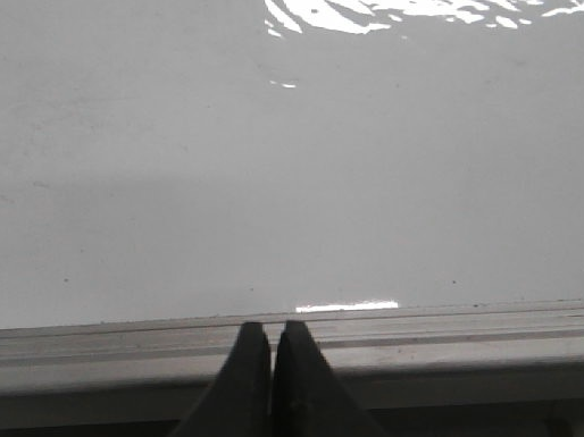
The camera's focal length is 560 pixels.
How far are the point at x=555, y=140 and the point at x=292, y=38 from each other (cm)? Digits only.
9
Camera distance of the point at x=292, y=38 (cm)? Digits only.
19
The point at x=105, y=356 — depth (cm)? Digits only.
17
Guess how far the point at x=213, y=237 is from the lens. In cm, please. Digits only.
18
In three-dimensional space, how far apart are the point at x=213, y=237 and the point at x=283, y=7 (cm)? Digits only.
8
